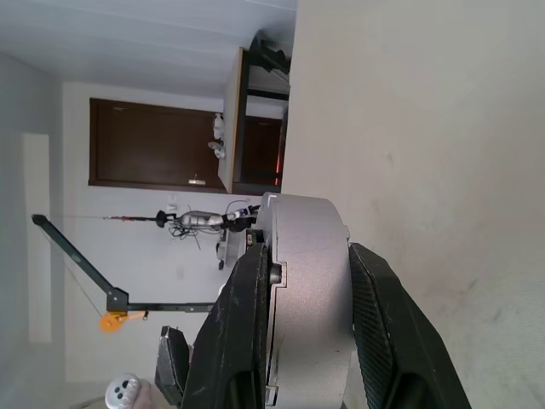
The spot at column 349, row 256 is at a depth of 9.4 cm.
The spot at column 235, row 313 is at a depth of 7.0 cm.
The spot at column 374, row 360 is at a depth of 7.2 cm.
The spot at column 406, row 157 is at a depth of 27.0 cm.
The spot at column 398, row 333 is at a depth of 6.8 cm.
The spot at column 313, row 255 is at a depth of 9.2 cm.
